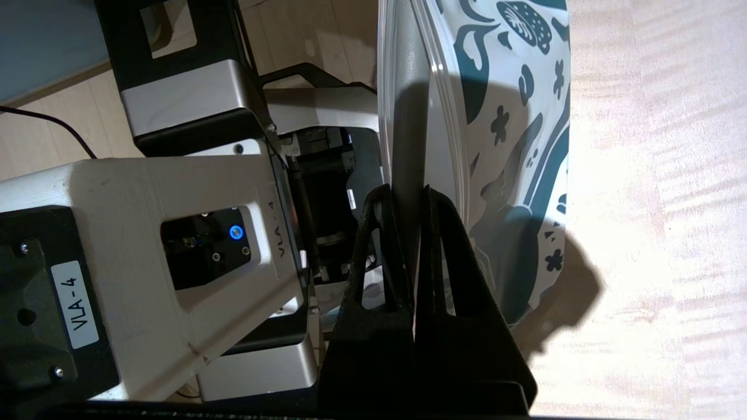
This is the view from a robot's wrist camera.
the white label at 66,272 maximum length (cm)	3.9
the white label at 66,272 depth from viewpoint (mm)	172
